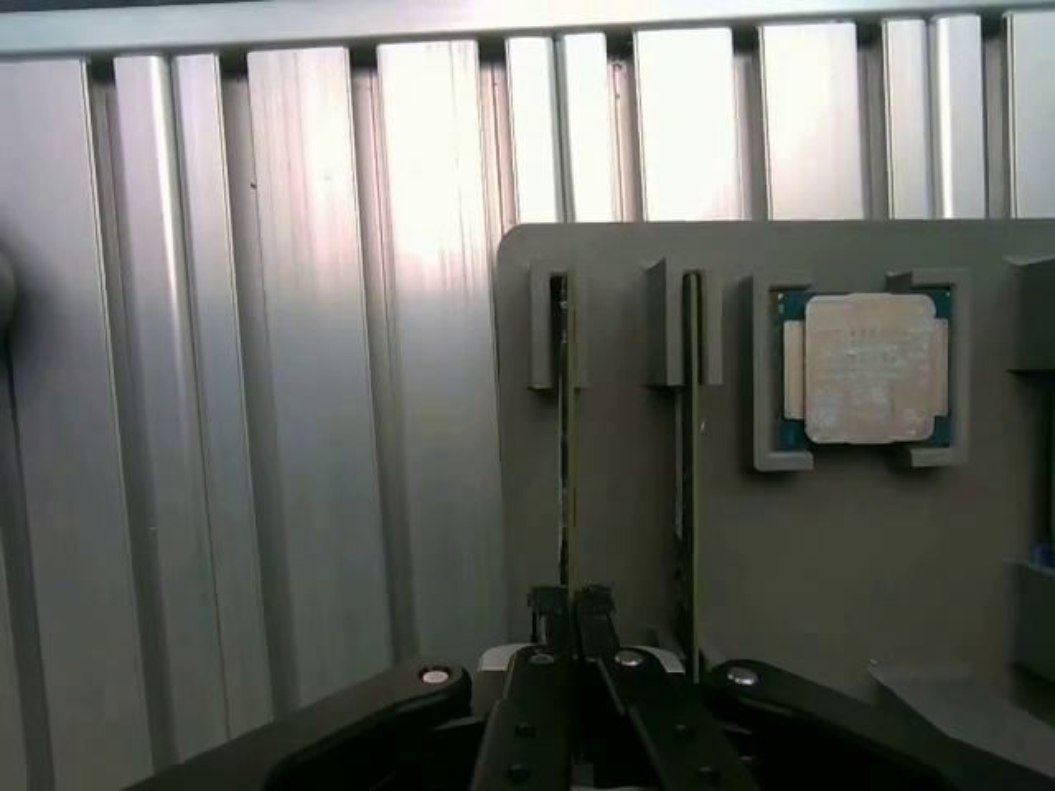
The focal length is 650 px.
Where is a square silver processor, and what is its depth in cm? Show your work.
Position in the image: (877, 346)
Endpoints: (875, 294), (875, 444)
Span in pixels = 444 - 294 = 150 px
Real span: about 4.3 cm
Depth = focal length * real span / span in pixels = 650 * 4.3 / 150 = 18.6 cm
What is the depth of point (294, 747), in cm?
8.1
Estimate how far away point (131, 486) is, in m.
0.20
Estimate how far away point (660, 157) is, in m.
0.20
